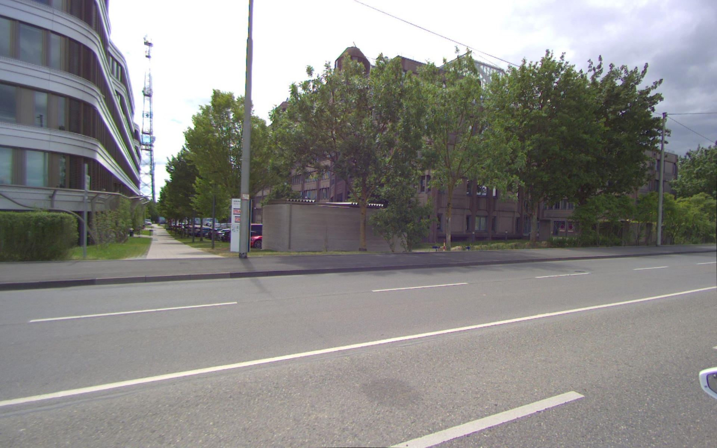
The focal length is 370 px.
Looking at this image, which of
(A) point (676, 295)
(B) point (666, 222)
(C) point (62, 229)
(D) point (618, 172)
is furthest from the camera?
(B) point (666, 222)

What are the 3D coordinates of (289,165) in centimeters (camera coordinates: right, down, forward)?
(-334, -273, 1712)

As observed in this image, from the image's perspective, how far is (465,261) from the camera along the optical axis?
14385mm

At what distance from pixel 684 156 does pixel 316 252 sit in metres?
63.2

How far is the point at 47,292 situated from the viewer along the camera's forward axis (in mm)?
7449

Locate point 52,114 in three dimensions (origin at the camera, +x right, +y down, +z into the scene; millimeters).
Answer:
(-19121, -6692, 22727)

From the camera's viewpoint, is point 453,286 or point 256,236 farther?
point 256,236

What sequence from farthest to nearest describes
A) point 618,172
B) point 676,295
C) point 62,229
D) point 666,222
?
point 666,222
point 618,172
point 62,229
point 676,295

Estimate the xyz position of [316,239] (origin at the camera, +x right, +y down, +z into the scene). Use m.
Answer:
(-2.22, 0.61, 18.30)

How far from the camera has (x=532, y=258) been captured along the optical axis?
1656 centimetres

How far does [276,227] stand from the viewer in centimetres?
1842

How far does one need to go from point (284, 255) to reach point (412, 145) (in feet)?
23.0

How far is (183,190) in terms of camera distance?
1220 inches

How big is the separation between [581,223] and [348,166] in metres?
20.1

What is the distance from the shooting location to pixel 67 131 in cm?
2328

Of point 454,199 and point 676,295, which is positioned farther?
point 454,199

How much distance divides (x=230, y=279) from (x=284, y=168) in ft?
24.9

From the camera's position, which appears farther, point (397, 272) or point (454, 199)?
point (454, 199)

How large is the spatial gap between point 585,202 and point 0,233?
30808mm

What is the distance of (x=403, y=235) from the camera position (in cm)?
1852

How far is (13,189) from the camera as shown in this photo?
21.6m

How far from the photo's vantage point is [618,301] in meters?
7.39

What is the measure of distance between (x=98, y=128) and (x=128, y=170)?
3863 cm
